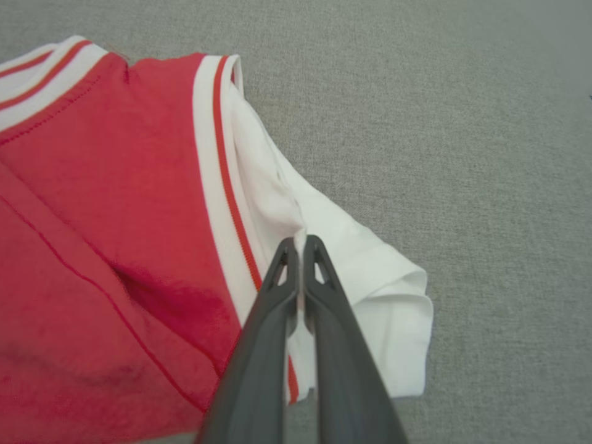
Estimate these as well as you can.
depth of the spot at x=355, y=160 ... 157 millimeters.
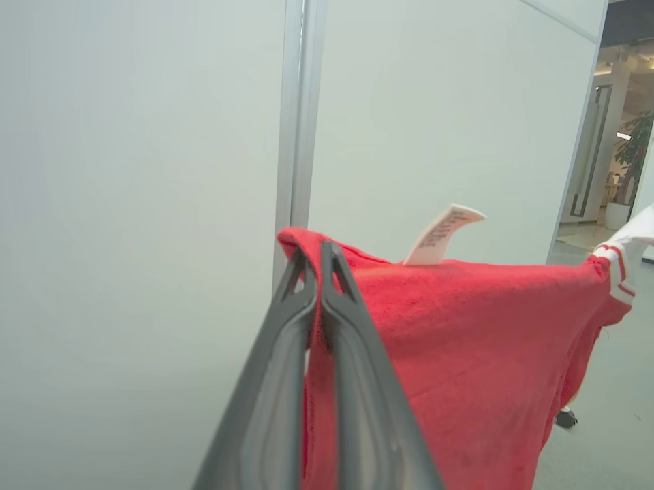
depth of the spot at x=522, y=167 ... 928 millimeters.
